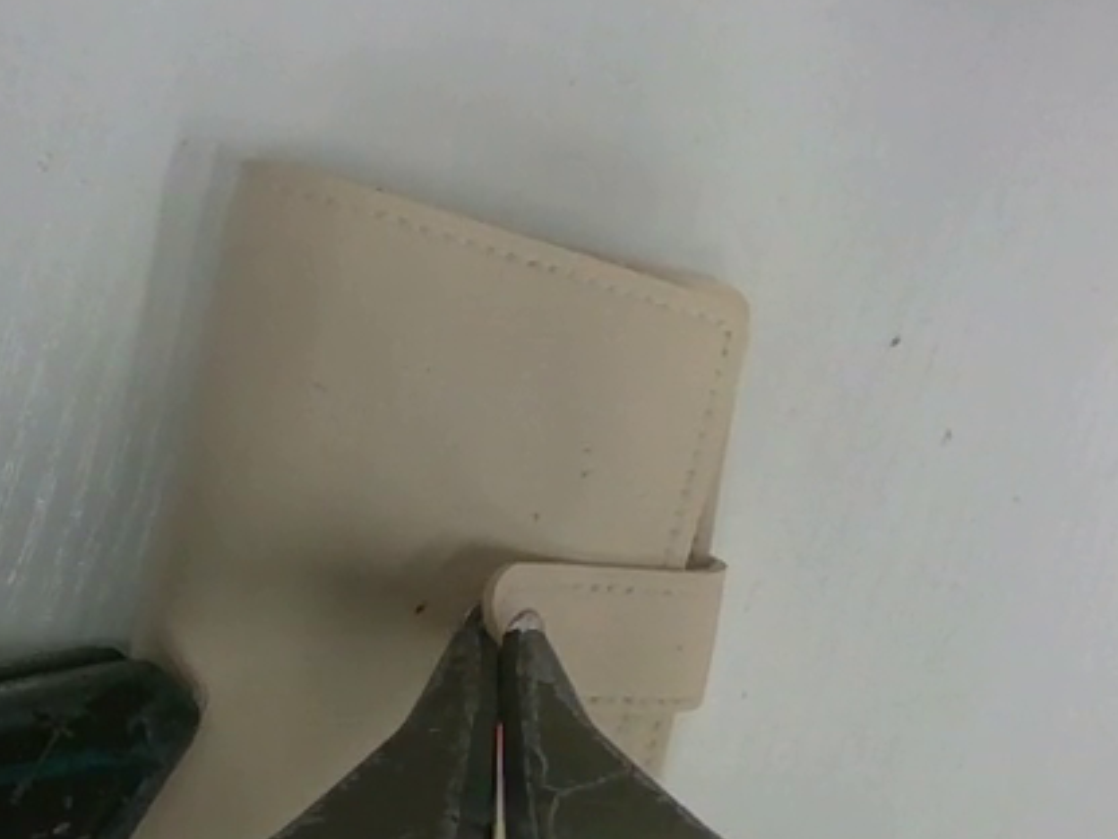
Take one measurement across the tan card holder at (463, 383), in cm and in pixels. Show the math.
True size ≈ 7.6 cm
Opposite edges: (179, 502), (715, 618)
Size in the image = √((715 − 179)² + (618 − 502)²) = 548 px
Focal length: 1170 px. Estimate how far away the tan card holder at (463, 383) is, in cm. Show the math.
Depth = focal length × true size / size in the image = 1170 × 7.6 / 548 = 16.2 cm
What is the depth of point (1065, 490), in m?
0.22
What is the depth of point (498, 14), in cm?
16.3
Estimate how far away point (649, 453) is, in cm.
16.1
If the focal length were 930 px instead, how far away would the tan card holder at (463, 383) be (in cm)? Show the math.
Depth = focal length × true size / size in the image = 930 × 7.6 / 548 = 12.9 cm
